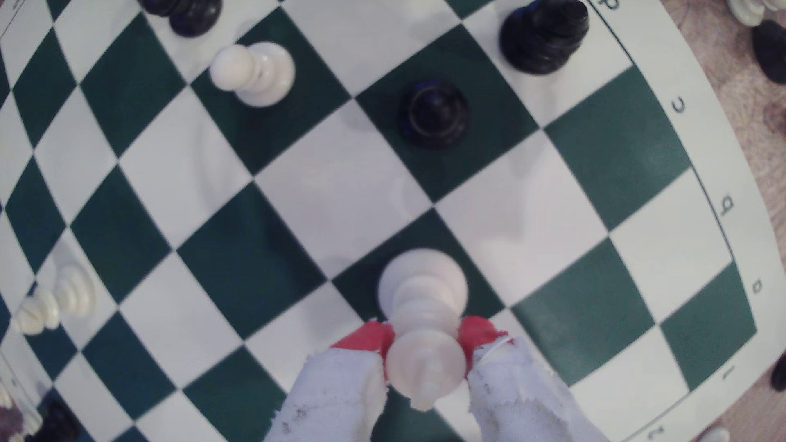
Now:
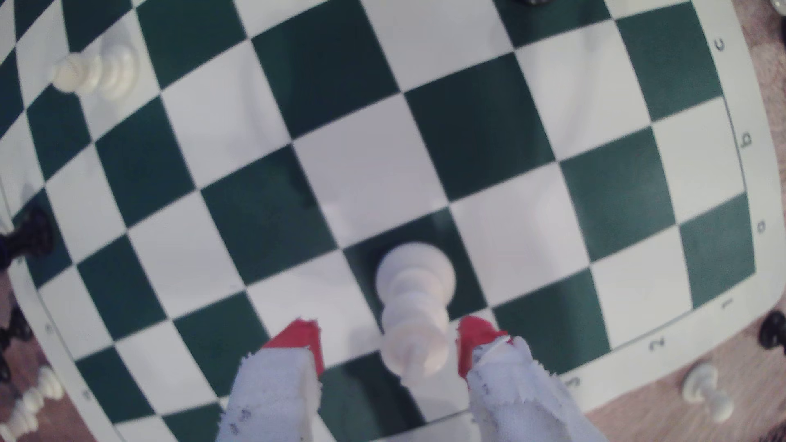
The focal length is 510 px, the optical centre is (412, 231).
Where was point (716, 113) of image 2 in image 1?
[685, 191]
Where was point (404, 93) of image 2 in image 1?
[334, 279]
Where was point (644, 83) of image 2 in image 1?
[592, 191]
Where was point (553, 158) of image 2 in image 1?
[503, 305]
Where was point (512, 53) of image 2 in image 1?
[434, 208]
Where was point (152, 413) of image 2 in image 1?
out of view
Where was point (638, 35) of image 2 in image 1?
[576, 136]
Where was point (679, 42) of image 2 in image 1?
[628, 124]
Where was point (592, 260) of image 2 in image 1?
[568, 385]
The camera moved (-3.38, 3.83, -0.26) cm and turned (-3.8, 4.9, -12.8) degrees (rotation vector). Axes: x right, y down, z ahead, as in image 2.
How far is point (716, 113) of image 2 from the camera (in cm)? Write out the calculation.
Match in image 1: (685, 191)
Lens distortion: too large to triangulate
Depth ≈ 14.4 cm
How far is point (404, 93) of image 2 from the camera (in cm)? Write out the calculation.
Match in image 1: (334, 279)
Lens distortion: small
Without the rotation = (334, 279) rotated by (3.8, -4.9, 12.8) degrees = (284, 222)
Parallax in y = 222 − 93 = 129 px
Pixels from centre = 222 − 231 = -9 px
Depth = (focal length × move down − pixels from centre × move ahead) ÷ parallax = (510 × 3.83 − (-9) × (-0.26)) ÷ 129 = (1953.3 − 2.34) ÷ 129 = 1950.96 ÷ 129 = 15.1 cm
